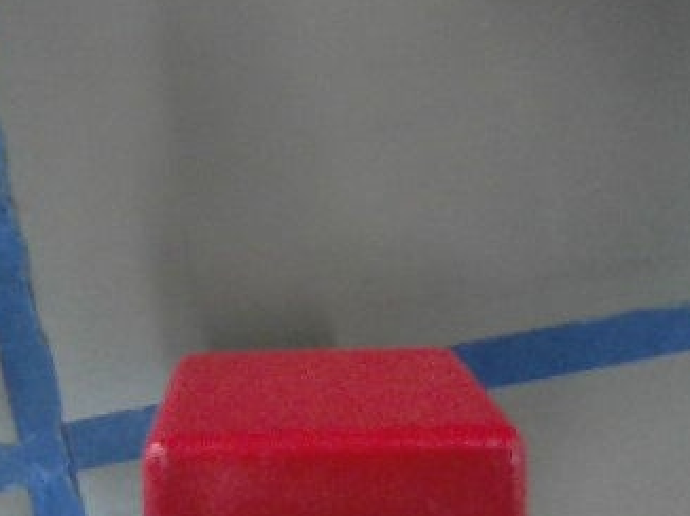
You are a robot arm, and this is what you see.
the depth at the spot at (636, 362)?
The distance between the lens and the spot at (636, 362) is 19.5cm.
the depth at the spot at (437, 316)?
The distance between the lens and the spot at (437, 316) is 19.1cm.
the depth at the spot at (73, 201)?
The distance between the lens and the spot at (73, 201) is 18.2cm.
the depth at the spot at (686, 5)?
The distance between the lens and the spot at (686, 5) is 18.8cm.
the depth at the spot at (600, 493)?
The distance between the lens and the spot at (600, 493) is 19.8cm.
